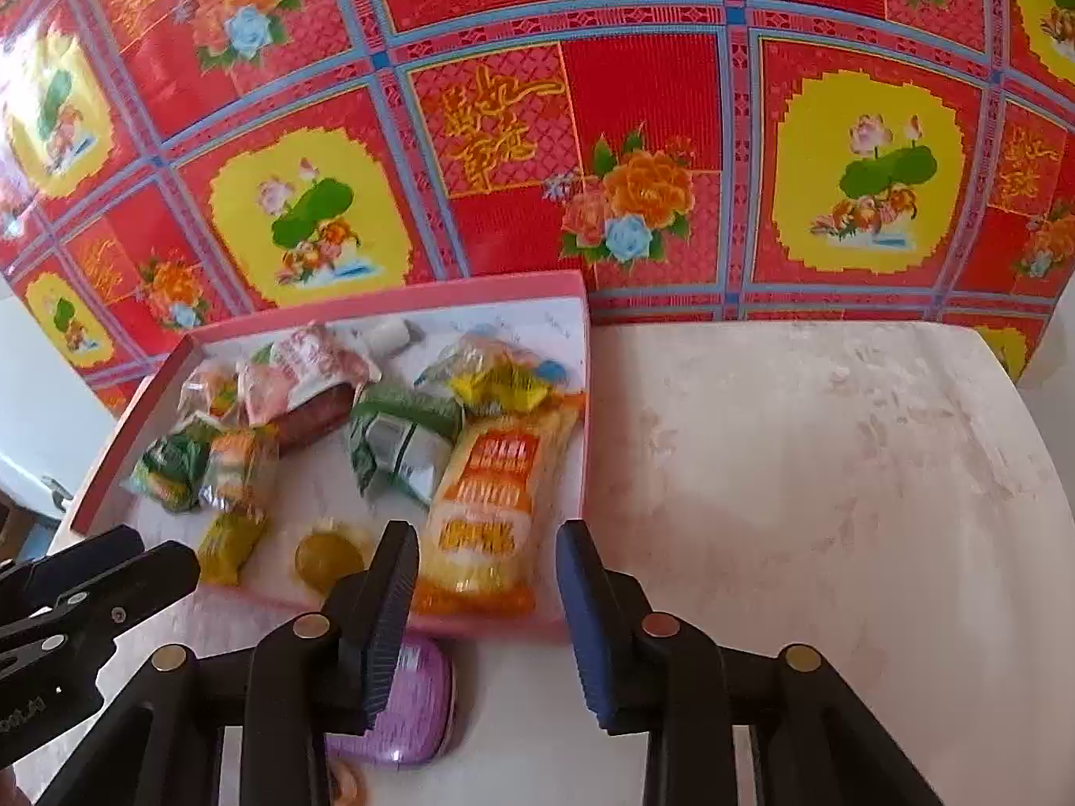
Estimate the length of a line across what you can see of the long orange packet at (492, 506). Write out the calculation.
Real size ≈ 3.8 cm
Edge pixels: (436, 493), (539, 518)
Size in pixels = √((539 − 436)² + (518 − 493)²) = 106 px
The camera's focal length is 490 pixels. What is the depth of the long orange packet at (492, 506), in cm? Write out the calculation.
Distance = focal length × real size ÷ size in pixels = 490 × 3.8 ÷ 106 = 17.6 cm
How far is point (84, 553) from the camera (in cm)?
12.9
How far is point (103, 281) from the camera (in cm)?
26.6
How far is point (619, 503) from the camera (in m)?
0.179
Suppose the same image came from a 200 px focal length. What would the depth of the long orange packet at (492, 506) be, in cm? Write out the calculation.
Distance = focal length × real size ÷ size in pixels = 200 × 3.8 ÷ 106 = 7.2 cm
